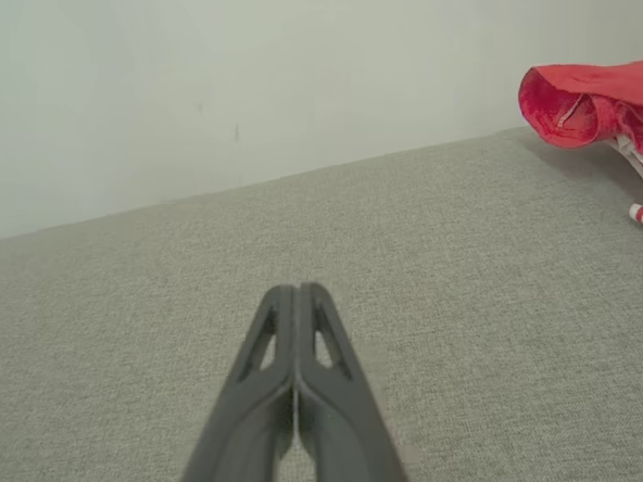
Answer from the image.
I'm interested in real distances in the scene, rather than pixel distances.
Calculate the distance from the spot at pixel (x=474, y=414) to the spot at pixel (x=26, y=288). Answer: roughly 31.9 cm
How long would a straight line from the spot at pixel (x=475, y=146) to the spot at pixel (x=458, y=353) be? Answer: roughly 26.1 cm
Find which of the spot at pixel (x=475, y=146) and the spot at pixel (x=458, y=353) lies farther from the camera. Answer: the spot at pixel (x=475, y=146)
